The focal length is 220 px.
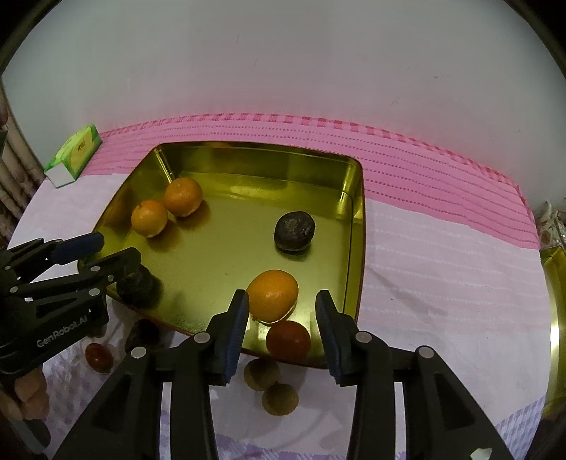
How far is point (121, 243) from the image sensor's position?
0.196m

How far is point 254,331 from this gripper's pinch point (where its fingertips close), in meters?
0.050

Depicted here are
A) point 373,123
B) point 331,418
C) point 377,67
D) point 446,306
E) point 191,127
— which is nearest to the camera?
point 331,418

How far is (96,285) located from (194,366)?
3.22 inches

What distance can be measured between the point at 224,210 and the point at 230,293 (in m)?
0.089

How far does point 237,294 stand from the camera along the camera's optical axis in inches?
4.39

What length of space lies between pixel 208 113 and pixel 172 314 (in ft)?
1.112

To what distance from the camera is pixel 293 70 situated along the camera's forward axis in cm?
24.8

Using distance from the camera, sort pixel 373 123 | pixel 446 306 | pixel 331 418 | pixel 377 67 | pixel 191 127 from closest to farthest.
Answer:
pixel 331 418, pixel 446 306, pixel 377 67, pixel 373 123, pixel 191 127

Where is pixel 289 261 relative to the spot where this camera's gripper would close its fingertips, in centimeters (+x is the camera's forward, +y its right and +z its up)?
(6.1, 0.6, 1.8)

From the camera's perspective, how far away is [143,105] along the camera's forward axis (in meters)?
0.319

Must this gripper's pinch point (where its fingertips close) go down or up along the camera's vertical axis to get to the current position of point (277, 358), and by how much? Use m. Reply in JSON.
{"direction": "down", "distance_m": 0.038}

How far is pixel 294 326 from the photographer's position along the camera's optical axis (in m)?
0.134

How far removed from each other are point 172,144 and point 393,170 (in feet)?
0.905

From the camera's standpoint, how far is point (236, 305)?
0.102 metres

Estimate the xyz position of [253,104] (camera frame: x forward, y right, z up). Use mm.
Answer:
(308, -46, 224)

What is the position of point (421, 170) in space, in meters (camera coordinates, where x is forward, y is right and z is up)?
(0.248, 0.196, 0.097)

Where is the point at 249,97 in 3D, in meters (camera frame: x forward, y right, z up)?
(0.299, -0.051, 0.232)

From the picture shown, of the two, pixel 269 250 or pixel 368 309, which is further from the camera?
pixel 269 250

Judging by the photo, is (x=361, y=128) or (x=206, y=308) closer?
(x=206, y=308)

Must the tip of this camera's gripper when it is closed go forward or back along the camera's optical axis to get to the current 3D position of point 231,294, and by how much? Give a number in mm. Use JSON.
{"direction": "forward", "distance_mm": 46}

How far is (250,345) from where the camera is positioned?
15.3cm

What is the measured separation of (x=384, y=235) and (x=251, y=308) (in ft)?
0.471

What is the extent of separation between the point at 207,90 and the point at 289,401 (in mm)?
423

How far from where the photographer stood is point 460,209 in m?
0.215

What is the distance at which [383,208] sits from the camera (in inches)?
8.53

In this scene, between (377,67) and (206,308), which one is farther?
(377,67)
